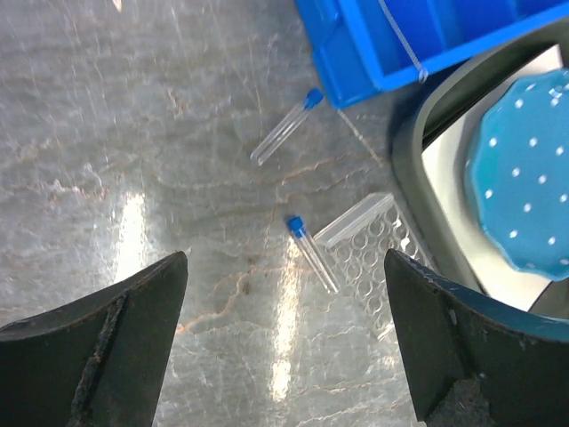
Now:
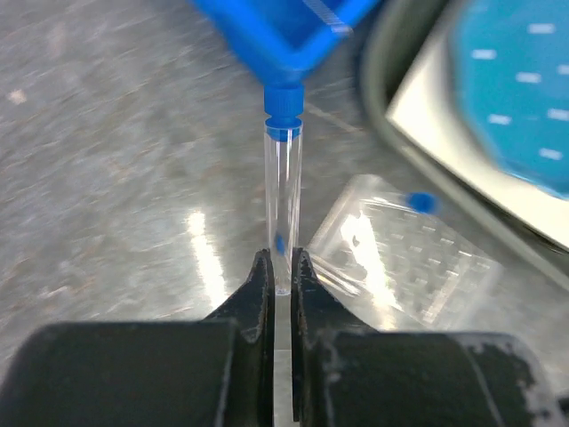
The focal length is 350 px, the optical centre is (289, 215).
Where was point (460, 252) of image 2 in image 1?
hidden
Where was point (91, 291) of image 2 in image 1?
[101, 202]
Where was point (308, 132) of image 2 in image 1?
[342, 145]
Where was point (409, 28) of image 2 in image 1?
[444, 101]
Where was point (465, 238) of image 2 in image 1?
hidden
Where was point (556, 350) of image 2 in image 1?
hidden
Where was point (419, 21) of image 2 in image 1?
[452, 100]
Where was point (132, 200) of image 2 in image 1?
[178, 137]
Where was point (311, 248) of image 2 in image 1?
[310, 242]
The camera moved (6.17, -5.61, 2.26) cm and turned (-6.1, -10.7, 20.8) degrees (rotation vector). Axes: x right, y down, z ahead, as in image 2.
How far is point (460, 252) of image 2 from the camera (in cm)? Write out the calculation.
In image 1: hidden, so can't triangulate
Depth ≈ 31.1 cm
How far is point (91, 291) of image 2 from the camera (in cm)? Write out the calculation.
In image 1: (101, 202)
Lens distortion: small
Without the rotation = (101, 202) rotated by (6.1, 10.7, -20.8) degrees = (178, 219)
Parallax in x = 178 - 91 = 87 px
Pixels from centre = 178 - 289 = -111 px
Depth = (focal length × move right - pixels from centre × move ahead) / parallax = (350 × 6.17 - (-111) × 2.26) / 87 = (2159.5 - (-250.86)) / 87 = 2410.36 / 87 = 27.7 cm
